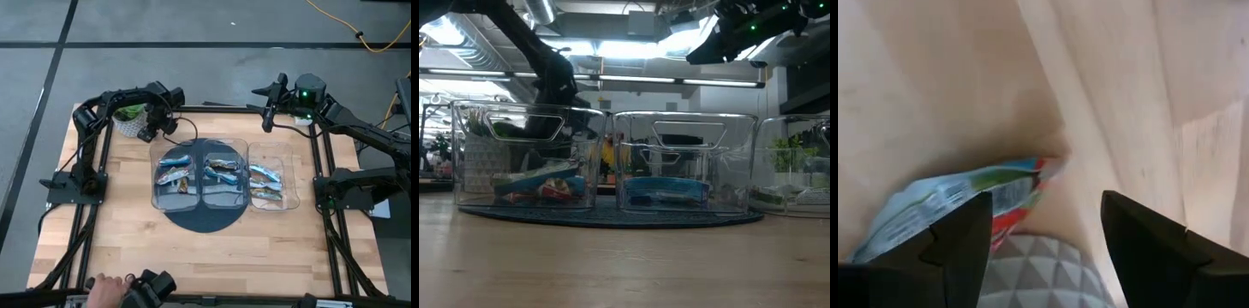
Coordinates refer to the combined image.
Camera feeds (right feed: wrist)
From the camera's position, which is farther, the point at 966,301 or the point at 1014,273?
the point at 1014,273

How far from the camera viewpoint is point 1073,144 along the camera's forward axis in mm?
137

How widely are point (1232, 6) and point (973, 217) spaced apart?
0.402 feet

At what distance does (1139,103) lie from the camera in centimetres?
13.3

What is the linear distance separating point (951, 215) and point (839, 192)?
0.08 meters

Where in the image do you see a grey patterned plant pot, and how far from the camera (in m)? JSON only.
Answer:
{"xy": [1037, 273], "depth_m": 0.133}

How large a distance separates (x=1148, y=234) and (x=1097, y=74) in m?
0.07

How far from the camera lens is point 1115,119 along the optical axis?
135 millimetres

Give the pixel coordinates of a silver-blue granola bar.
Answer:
(953, 200)

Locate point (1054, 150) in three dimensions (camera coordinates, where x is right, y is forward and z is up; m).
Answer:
(0.005, 0.137, 0.001)

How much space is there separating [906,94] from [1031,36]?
0.05m

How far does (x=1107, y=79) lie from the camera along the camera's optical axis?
0.12 m

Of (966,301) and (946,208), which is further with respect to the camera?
(946,208)

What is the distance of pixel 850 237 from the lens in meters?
0.14

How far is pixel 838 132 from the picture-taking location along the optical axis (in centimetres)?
11.3

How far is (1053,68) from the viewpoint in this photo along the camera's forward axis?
11.8 centimetres

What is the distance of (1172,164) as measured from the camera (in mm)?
155

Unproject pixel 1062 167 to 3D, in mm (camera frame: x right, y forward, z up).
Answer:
(9, 142, -6)
